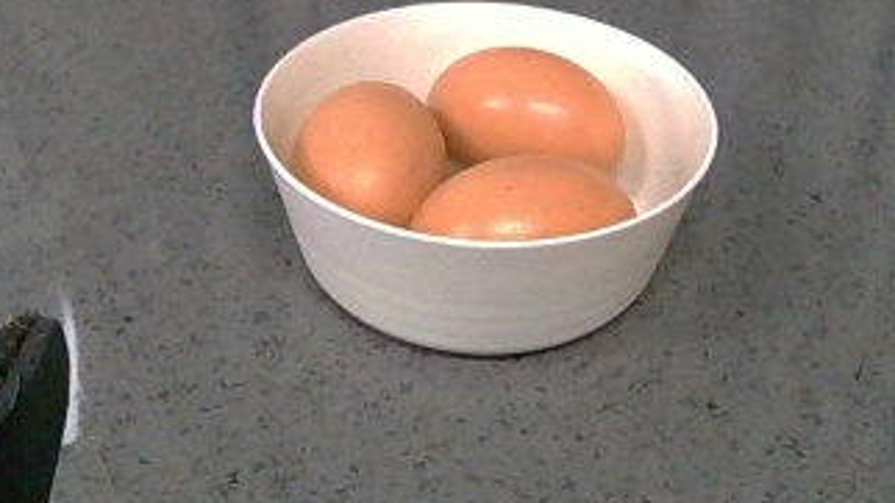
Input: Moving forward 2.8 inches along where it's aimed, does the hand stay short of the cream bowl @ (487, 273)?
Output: yes
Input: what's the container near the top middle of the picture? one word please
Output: bowl
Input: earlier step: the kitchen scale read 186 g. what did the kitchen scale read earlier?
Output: the scale read 186 g.
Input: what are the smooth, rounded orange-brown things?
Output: they're brown eggs.
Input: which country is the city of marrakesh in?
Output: marrakesh is in morocco.
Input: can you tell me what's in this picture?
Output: three brown eggs sit in a white bowl on a speckled grey surface, with part of something dark at the left edge.
